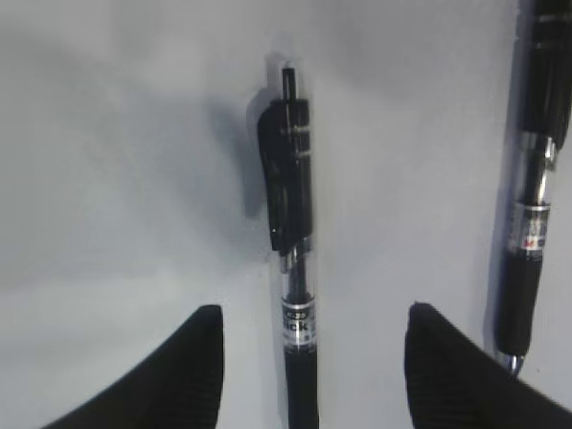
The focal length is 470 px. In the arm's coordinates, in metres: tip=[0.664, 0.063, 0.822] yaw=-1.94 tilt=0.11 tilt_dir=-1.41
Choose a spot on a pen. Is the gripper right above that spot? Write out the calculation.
Pen: pixel (559, 21)
Spot straight below the gripper: (304, 277)
Gap right in the picture ≈ 0.073 m
Gap up in the picture ≈ 0.078 m
Picture right, in the arm's axes = (cos(yaw), sin(yaw)) = (cos(-1.94), sin(-1.94)) = (-0.361, -0.933)
Picture up, in the arm's axes = (-sin(yaw), cos(yaw)) = (0.933, -0.361)
Move = gap right · picture right + gap up · picture up = 0.073 · (-0.361, -0.933) + 0.078 · (0.933, -0.361) = (0.046, -0.096) m
Target = tip + move = (0.664, 0.063) + (0.046, -0.096) = (0.710, -0.033) m
Distance to move = √(0.046² + (-0.096)²) = 0.106 m
Lined up (within 0.02 m)? 0.106 ≥ 0.02, so no
